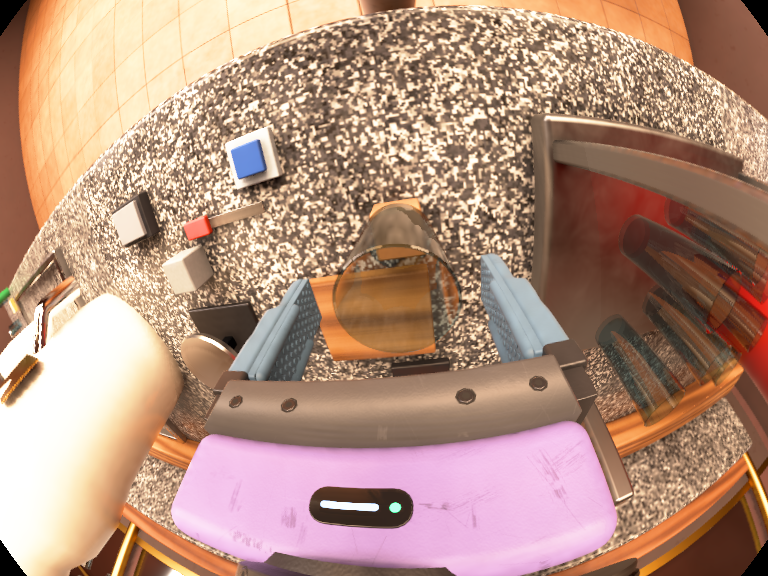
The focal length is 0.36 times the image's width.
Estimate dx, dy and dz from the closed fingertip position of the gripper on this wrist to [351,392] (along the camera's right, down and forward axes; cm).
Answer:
(-1.5, 2.5, -8.9)

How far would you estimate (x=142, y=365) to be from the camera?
0.38 metres

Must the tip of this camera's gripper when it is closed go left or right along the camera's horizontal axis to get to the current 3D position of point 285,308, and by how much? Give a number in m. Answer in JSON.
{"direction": "left", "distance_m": 0.054}

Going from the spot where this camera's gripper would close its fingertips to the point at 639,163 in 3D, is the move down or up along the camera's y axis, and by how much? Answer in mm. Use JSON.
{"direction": "up", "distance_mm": 78}

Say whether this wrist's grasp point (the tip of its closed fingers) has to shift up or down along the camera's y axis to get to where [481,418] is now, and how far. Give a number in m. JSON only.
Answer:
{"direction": "down", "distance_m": 0.027}

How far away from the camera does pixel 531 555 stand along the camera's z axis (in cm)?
2.4

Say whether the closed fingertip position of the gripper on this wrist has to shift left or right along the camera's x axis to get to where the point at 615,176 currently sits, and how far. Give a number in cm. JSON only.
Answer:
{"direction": "right", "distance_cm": 15.8}

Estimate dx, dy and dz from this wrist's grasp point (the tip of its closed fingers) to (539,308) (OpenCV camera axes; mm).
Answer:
(51, 7, -61)

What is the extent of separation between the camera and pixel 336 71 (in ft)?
0.73

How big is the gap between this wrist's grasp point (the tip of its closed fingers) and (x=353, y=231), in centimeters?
18.0

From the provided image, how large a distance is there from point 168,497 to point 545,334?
1.29 metres

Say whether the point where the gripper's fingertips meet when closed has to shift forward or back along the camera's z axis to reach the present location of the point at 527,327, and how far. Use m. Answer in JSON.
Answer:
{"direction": "back", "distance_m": 0.068}

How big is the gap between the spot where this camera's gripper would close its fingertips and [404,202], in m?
0.15

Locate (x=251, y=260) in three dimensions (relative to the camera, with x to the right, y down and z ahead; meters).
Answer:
(-0.178, -0.037, 0.342)

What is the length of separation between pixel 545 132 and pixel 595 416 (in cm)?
28.8

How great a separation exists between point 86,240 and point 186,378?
394 mm

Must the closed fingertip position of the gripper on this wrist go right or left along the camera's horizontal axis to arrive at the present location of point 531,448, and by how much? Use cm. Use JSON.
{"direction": "right", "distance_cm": 2.1}

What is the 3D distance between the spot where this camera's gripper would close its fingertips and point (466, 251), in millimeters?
195

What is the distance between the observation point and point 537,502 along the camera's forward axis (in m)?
0.03

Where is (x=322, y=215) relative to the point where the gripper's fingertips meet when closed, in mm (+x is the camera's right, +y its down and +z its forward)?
(-78, -84, 154)
